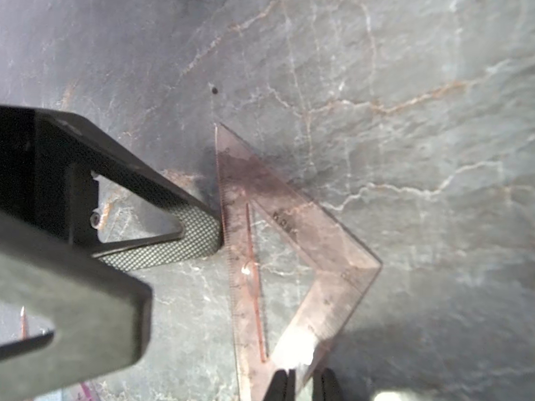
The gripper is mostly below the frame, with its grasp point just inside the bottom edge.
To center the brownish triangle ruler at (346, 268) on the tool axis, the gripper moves 1.4 centimeters to the right and 3.0 centimeters up.
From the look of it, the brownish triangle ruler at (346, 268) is 9.7 centimeters from the camera.
